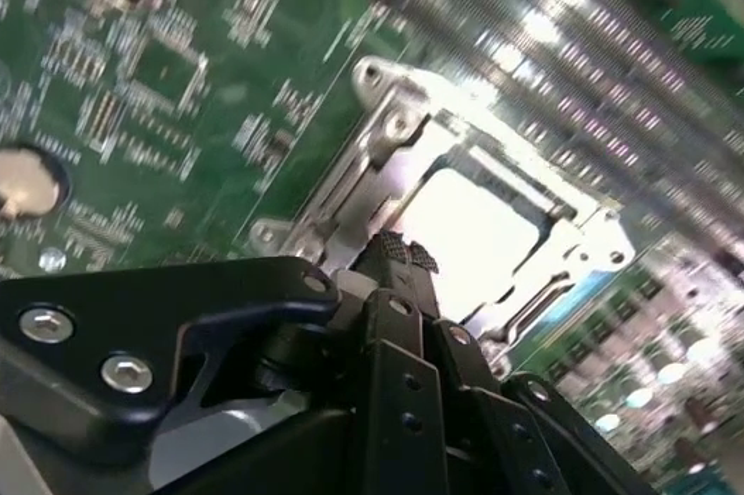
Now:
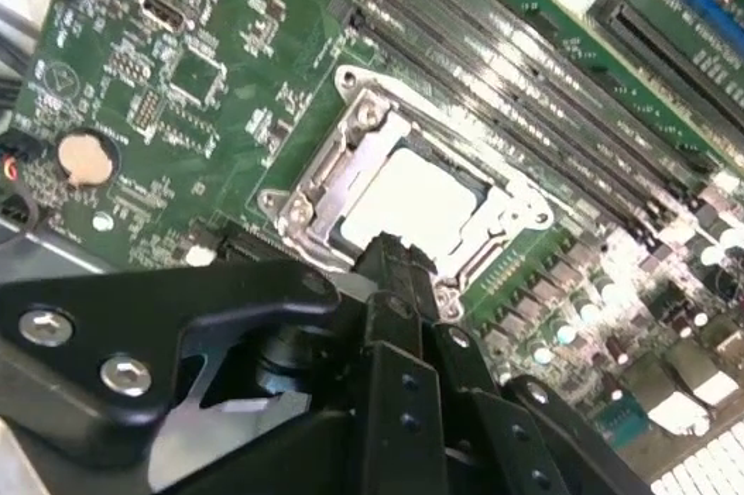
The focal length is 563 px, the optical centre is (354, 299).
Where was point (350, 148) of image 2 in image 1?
[374, 168]
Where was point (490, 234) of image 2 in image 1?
[550, 278]
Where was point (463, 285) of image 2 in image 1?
[512, 339]
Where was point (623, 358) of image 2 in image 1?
[708, 427]
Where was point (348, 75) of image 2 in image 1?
[370, 71]
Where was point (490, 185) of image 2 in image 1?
[554, 216]
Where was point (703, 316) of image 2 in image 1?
out of view
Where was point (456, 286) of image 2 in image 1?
[504, 341]
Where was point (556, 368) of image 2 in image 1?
[620, 434]
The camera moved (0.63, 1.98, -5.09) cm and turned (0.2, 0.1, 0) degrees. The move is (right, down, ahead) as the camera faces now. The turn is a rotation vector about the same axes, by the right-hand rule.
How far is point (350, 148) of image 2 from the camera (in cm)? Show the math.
Same point in image 1: (374, 168)
Lens distortion: small
Without the rotation = (374, 168) rotated by (-0.2, -0.1, 0) degrees = (373, 170)
Disparity in x = 373 − 350 = 23 px
Pixels from centre = 373 − 354 = 19 px
Depth = (focal length × move right − pixels from centre × move ahead) ÷ disparity = (563 × 0.63 − 19 × (-5.09)) ÷ 23 = (354.69 − (-96.71)) ÷ 23 = 451.4 ÷ 23 = 19.6 cm
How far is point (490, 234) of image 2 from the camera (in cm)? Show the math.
Same point in image 1: (550, 278)
Lens distortion: small
Without the rotation = (550, 278) rotated by (-0.2, -0.1, 0) degrees = (549, 280)
Disparity in x = 549 − 490 = 59 px
Pixels from centre = 549 − 354 = 195 px
Depth = (focal length × move right − pixels from centre × move ahead) ÷ disparity = (563 × 0.63 − 195 × (-5.09)) ÷ 59 = (354.69 − (-992.55)) ÷ 59 = 1347.24 ÷ 59 = 22.8 cm
